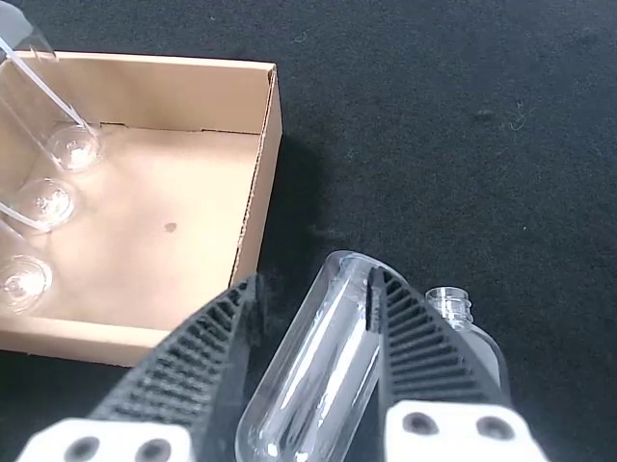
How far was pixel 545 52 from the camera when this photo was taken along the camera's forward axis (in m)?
0.29

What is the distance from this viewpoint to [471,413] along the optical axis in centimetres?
7.9

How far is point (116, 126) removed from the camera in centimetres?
27.0

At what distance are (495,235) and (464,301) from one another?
0.06 metres

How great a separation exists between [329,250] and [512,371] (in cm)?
10.0

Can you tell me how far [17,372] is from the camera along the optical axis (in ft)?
0.66

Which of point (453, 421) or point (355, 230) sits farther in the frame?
point (355, 230)

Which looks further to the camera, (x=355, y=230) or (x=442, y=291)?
(x=355, y=230)

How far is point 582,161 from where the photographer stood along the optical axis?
0.817 ft

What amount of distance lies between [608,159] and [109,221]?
0.922 feet

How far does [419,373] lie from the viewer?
3.65 inches

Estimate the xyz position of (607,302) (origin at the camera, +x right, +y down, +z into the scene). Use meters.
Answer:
(0.145, 0.036, 0.208)

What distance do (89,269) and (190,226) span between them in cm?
5.5

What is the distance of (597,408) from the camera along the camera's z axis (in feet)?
0.61

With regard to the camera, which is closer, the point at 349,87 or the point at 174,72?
the point at 174,72

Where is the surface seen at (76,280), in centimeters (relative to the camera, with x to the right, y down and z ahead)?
(-11.4, 2.7, 22.3)

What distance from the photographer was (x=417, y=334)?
0.10m

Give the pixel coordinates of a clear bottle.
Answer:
(308, 386)
